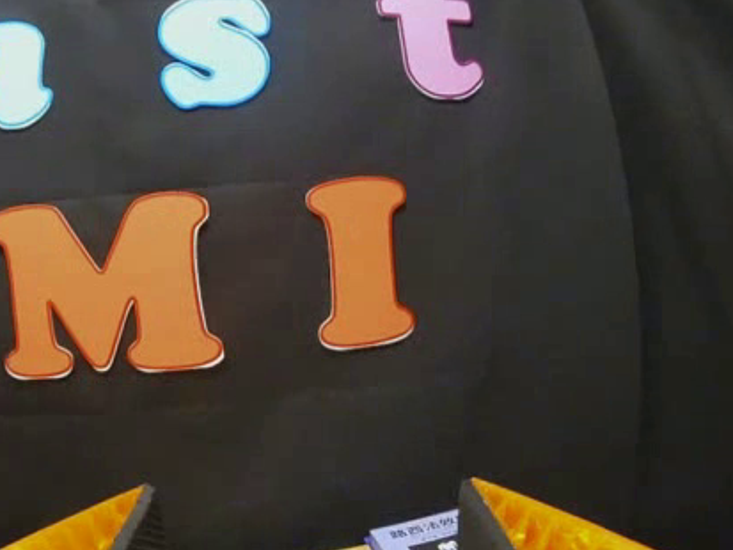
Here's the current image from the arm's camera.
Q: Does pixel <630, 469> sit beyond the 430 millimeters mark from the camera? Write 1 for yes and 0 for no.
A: 1
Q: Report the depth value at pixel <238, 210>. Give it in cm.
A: 86.9 centimeters.
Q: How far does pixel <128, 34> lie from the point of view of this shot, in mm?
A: 836 millimeters.
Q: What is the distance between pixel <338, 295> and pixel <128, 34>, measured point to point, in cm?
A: 60.9 centimeters.
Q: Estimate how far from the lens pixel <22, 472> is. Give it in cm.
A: 76.8 centimeters.
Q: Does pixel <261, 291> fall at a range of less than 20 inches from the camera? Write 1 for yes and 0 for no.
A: 0
